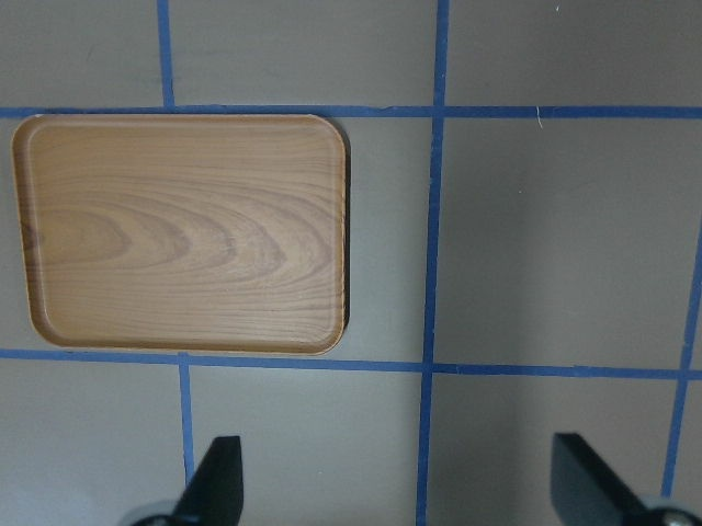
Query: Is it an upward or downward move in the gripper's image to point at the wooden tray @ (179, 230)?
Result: up
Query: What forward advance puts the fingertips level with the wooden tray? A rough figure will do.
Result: 33 centimeters
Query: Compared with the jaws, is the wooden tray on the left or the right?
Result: left
